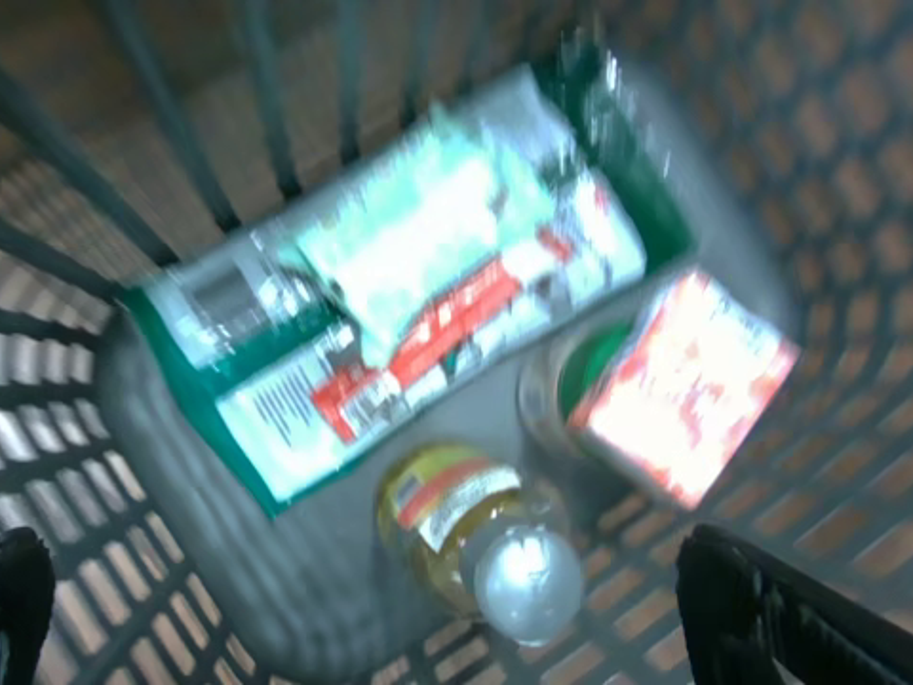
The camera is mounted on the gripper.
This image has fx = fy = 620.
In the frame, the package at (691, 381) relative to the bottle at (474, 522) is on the right.
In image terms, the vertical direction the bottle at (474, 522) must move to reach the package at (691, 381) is up.
